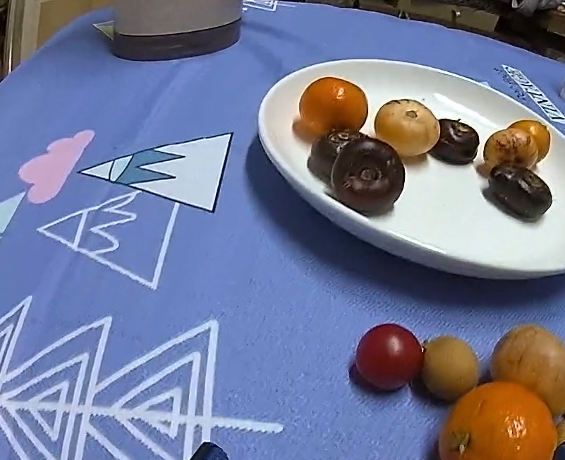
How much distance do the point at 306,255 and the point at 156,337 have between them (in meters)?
0.09

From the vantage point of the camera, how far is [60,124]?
1.100 feet

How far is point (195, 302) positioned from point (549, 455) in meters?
0.17

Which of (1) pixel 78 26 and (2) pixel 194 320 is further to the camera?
(1) pixel 78 26

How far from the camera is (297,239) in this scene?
0.790 feet

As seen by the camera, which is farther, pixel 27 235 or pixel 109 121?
pixel 109 121

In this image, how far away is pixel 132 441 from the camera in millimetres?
152

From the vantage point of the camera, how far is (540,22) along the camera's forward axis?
1.15 meters

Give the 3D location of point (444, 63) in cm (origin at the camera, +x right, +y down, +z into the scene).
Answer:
(19.2, -22.4, 50.9)

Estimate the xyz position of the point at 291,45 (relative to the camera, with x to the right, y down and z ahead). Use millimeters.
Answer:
(0, -220, 488)

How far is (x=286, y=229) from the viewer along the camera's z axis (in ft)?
0.81

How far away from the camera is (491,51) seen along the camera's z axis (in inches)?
23.78

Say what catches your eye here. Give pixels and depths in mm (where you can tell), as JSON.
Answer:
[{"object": "orange", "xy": [497, 440], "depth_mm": 118}, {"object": "white oval plate", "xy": [460, 242]}]

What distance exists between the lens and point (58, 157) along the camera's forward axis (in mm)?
298

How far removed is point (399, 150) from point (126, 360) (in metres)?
0.21

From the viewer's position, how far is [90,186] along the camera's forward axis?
27.1cm

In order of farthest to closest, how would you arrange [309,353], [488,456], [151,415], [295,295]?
[295,295], [309,353], [151,415], [488,456]

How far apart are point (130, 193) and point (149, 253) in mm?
58
